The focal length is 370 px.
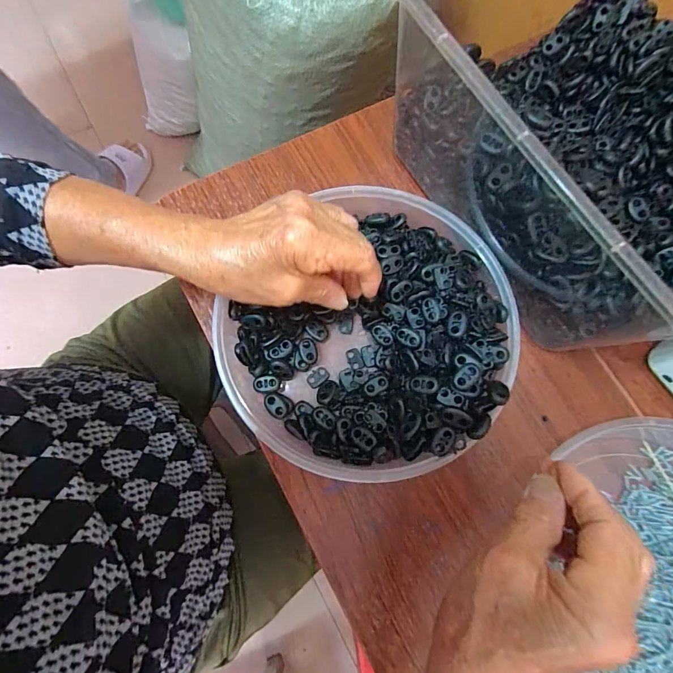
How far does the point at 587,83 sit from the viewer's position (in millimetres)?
356

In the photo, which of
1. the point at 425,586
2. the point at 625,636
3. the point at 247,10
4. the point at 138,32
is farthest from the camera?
the point at 138,32

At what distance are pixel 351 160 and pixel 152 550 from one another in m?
0.369

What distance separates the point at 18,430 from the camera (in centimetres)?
21.4

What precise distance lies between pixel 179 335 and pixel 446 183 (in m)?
0.357

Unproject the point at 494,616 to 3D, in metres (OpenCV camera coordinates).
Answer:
(0.070, 0.125, 0.167)

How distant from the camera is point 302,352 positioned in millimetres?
301

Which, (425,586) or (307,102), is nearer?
(425,586)

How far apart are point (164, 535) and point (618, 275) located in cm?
38.6

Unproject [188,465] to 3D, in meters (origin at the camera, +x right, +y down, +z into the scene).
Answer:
(-0.128, 0.112, 0.325)

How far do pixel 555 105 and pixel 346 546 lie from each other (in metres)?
0.445

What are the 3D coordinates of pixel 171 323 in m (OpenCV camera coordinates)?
(-0.210, -0.016, 0.478)

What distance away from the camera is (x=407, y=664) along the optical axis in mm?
263

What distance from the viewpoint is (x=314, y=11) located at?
1.564 ft

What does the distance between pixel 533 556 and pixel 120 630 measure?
22.9 cm

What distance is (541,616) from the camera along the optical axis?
15.8cm

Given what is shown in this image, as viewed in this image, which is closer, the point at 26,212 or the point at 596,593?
the point at 596,593

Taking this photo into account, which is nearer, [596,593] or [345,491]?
[596,593]

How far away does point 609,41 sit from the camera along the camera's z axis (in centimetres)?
35.0

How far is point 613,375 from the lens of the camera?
1.082 feet

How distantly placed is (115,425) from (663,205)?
49.8 cm

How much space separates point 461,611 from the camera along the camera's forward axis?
0.175m

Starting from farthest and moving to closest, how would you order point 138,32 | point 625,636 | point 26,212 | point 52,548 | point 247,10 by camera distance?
1. point 138,32
2. point 247,10
3. point 26,212
4. point 52,548
5. point 625,636
